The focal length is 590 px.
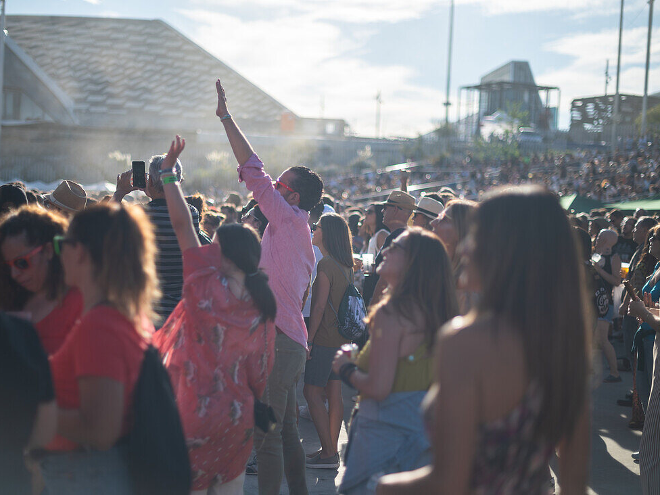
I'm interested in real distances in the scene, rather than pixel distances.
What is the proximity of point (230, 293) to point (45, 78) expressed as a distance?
137 feet

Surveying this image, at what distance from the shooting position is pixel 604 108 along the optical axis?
2046 inches

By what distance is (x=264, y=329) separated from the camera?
267cm

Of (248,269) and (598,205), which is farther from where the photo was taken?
(598,205)

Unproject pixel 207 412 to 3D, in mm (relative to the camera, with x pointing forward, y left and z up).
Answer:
(2455, 517, -693)

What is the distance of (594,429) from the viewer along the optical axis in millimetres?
5847

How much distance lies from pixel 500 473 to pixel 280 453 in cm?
199

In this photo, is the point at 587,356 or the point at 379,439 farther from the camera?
the point at 379,439

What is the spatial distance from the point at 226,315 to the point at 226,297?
0.08 metres

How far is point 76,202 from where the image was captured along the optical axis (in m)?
4.45

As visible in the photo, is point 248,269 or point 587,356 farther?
point 248,269

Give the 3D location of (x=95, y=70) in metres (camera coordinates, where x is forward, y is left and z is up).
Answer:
(52.50, 21.18, 15.98)

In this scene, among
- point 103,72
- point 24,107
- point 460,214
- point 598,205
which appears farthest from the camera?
point 103,72

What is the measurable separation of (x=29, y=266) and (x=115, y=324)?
660 mm

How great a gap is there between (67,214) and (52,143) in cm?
3262

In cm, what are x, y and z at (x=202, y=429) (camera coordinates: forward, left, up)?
(244, 53, -76)

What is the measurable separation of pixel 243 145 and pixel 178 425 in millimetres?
1759

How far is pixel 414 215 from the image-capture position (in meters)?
4.84

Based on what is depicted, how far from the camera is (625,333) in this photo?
7.16 metres

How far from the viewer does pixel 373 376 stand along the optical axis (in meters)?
2.24

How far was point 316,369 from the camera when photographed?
4.66 metres

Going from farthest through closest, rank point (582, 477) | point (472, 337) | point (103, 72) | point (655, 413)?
point (103, 72) → point (655, 413) → point (582, 477) → point (472, 337)

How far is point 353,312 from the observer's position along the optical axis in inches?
171
